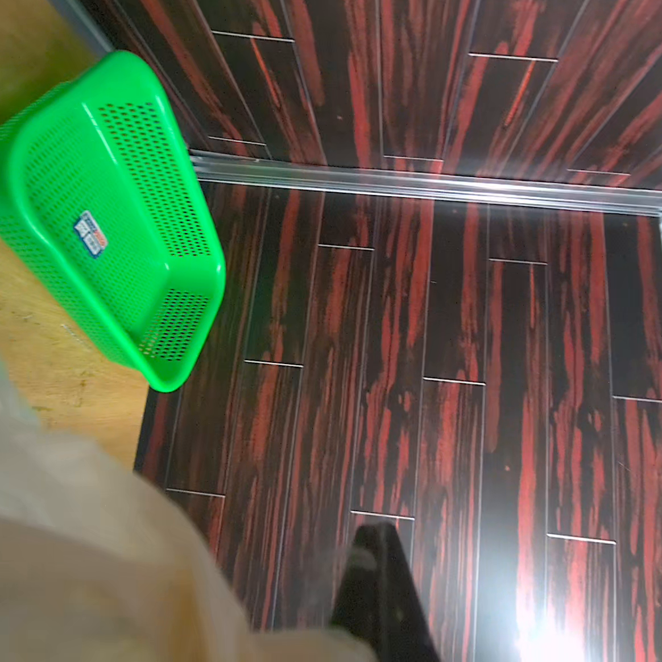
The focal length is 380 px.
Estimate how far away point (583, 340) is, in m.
0.719
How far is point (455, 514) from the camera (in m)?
0.666
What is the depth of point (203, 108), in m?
0.636
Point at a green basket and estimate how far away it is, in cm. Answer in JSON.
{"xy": [79, 182], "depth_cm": 47.9}
